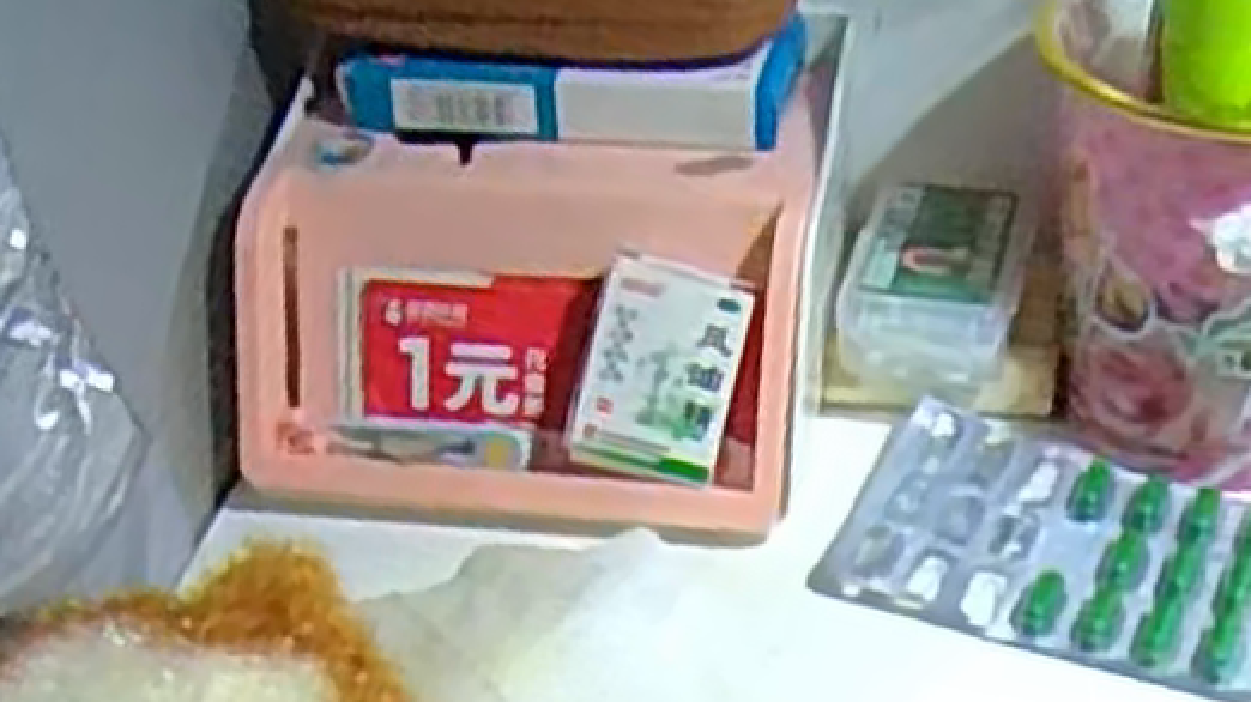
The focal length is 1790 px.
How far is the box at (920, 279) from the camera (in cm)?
55.6
